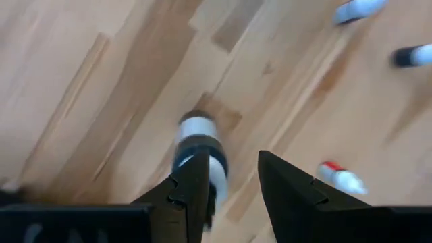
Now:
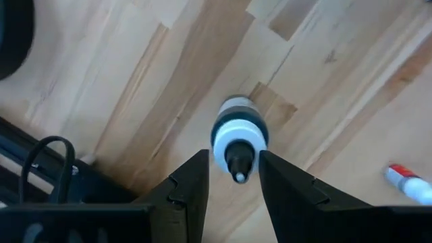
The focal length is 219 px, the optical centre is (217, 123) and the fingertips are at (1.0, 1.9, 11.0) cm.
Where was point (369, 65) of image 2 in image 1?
[300, 75]
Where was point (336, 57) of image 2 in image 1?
[273, 67]
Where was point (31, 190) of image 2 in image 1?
out of view
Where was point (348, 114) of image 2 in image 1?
[286, 120]
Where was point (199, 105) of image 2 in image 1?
[145, 117]
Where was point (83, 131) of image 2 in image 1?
[3, 155]
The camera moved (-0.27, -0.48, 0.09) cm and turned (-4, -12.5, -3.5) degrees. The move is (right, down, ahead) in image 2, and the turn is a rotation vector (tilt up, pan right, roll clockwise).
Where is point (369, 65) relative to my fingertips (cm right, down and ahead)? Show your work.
Same point in image 1: (300, 75)
Lens distortion: small
With the camera's turn undone = (300, 75) rotated by (4, 12.5, 3.5) degrees = (367, 59)
Shift in y = 59 − 65 = -6 px, too small to triangulate
Estimated depth ≈ 18.8 cm
Right of the camera ≈ 13.2 cm
Down from the camera ≈ -5.1 cm
Offset = (right, down, depth) − fingertips = (13.2, -5.1, 18.8) − (1.0, 1.9, 11.0) = (12.2, -7.0, 7.8) cm
Between the fingers? no
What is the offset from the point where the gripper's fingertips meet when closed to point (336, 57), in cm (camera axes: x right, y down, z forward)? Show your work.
Same point in image 1: (273, 67)
Lens distortion: small
With the camera's turn undone = (273, 67) rotated by (4, 12.5, 3.5) degrees = (334, 50)
Shift in y = 50 − 57 = -7 px, too small to triangulate
Estimated depth ≈ 18.8 cm
Right of the camera ≈ 10.3 cm
Down from the camera ≈ -5.8 cm
Offset = (right, down, depth) − fingertips = (10.3, -5.8, 18.8) − (1.0, 1.9, 11.0) = (9.3, -7.7, 7.8) cm
Between the fingers? no
